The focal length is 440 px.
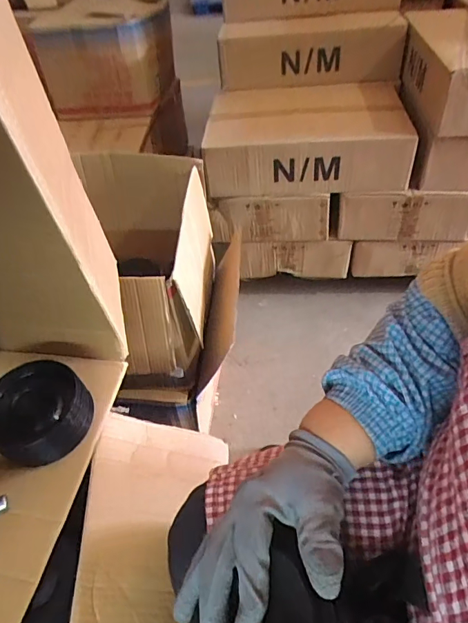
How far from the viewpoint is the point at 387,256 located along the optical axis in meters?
1.637

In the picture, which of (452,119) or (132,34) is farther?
(132,34)

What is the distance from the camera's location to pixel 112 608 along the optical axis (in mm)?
469

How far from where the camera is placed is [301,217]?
4.992 feet

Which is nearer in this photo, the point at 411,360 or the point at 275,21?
the point at 411,360

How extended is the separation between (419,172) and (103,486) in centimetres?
135.2

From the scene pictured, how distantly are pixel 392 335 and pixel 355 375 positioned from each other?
0.166ft

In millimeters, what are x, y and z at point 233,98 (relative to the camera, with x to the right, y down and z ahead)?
(-1, -770, 1580)

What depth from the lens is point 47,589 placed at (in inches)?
18.86

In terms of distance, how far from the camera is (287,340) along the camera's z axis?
164.7 centimetres

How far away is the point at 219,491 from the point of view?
417mm

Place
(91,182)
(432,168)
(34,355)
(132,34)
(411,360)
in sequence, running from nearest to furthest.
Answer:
(411,360)
(34,355)
(91,182)
(432,168)
(132,34)

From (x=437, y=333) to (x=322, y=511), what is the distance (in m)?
0.173

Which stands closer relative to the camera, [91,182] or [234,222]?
[91,182]

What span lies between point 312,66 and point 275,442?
149.2 cm

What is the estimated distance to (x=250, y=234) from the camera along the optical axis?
1.586 meters

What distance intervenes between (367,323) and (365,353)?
1384 mm

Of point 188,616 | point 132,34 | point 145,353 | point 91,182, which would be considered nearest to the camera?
point 188,616

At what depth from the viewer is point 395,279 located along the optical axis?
5.761ft

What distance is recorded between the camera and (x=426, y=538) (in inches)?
11.21

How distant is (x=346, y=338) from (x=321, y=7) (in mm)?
1382

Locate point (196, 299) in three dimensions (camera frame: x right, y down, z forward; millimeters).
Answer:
(-115, -37, 1335)

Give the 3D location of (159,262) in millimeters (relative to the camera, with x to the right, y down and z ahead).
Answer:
(-250, -163, 1461)
